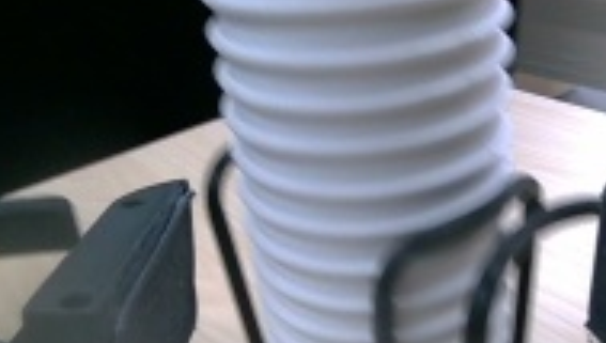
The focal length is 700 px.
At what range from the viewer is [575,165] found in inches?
18.95

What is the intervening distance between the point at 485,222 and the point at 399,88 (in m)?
0.05

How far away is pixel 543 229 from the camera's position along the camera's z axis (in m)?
0.18

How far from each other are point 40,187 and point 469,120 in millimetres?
436

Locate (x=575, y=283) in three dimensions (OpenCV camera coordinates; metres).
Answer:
(0.145, 0.060, 0.362)

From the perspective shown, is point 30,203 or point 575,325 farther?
point 575,325

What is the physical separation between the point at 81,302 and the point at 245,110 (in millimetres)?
129

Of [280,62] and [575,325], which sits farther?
[575,325]

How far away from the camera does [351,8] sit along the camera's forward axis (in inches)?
6.48

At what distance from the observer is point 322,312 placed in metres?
0.21

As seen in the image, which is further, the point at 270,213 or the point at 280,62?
the point at 270,213

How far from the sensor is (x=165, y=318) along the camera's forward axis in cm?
8.7

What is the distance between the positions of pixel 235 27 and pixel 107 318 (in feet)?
0.42

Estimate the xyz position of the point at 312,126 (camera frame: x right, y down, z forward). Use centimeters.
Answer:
(0.3, -1.2, 18.2)

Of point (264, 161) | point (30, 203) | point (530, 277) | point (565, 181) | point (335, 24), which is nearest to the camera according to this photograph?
point (335, 24)

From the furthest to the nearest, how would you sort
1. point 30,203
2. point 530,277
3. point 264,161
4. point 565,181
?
point 565,181, point 30,203, point 530,277, point 264,161

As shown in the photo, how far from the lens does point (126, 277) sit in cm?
7.7

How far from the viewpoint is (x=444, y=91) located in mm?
175

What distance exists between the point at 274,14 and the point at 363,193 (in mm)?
51

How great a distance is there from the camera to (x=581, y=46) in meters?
1.58

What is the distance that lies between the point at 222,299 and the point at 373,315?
19.8 cm

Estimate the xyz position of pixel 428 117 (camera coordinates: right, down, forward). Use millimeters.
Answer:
(32, -14, 179)

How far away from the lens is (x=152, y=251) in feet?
0.28
